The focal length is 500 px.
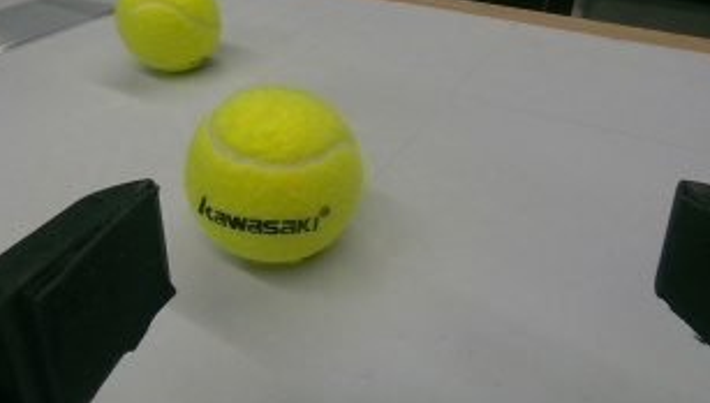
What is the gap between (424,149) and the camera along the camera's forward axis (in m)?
0.265

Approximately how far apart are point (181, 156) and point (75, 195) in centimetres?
5.2

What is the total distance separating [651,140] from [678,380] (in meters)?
0.155

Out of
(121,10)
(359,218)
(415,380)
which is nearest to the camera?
(415,380)

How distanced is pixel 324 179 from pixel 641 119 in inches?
8.51

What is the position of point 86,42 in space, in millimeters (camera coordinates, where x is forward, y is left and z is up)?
(389, 208, 123)

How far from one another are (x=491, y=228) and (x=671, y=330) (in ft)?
0.248

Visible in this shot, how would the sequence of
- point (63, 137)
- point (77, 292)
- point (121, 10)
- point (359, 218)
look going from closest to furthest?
point (77, 292) < point (359, 218) < point (63, 137) < point (121, 10)

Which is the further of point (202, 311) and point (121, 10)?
point (121, 10)

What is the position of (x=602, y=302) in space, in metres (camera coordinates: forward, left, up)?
(0.184, -0.092, -0.037)

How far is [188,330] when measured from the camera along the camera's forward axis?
178mm

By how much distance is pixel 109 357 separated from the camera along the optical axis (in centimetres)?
7.4

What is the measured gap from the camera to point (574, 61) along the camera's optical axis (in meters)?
0.349

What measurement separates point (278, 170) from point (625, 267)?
0.141 m

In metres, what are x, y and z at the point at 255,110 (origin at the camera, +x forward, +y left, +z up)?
(0.171, 0.034, 0.031)

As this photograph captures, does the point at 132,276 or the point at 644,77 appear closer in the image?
the point at 132,276

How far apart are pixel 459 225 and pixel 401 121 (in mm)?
92

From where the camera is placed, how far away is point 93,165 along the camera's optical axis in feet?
0.849

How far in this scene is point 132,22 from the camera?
0.308 meters

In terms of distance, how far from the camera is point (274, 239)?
17.4cm

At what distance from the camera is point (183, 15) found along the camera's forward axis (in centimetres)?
30.8

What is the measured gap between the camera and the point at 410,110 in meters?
0.299

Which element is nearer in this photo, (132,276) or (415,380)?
(132,276)
